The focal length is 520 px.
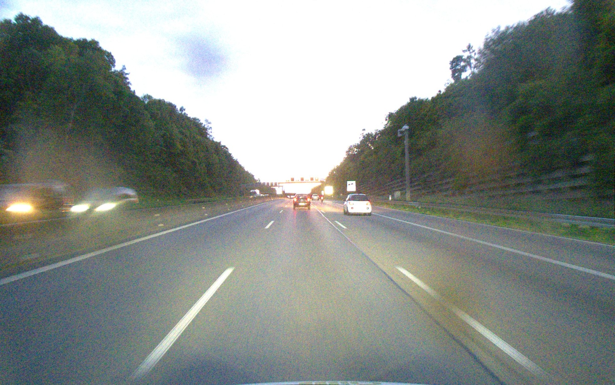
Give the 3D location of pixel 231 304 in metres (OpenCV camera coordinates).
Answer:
(-1.13, 1.51, 7.16)

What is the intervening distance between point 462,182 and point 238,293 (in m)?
39.6

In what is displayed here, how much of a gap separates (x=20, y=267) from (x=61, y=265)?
738 mm

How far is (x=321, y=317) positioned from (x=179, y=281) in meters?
3.52

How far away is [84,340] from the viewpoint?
5.39 meters

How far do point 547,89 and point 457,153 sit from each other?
48.9 ft

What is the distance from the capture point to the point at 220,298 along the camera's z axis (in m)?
7.56

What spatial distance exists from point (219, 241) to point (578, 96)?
2377 cm

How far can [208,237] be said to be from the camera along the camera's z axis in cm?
1745

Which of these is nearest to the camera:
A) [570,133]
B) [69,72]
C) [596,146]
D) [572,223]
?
[572,223]

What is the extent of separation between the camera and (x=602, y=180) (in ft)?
79.7

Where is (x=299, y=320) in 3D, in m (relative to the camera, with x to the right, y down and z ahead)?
(-0.16, 1.51, 6.27)

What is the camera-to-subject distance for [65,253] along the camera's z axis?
1244 centimetres

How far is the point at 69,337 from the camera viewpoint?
18.1ft

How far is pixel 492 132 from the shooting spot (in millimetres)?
44619

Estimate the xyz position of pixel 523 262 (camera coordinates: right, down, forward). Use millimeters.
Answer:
(4731, 1555, 11603)

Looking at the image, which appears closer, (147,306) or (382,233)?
(147,306)

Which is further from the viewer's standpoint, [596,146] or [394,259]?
[596,146]

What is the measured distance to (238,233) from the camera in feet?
63.7

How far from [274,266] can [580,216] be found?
1729 centimetres

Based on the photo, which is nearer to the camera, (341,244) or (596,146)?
(341,244)

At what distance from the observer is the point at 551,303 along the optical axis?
7.28 metres

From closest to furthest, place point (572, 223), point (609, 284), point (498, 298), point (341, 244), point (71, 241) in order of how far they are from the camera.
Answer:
1. point (498, 298)
2. point (609, 284)
3. point (71, 241)
4. point (341, 244)
5. point (572, 223)
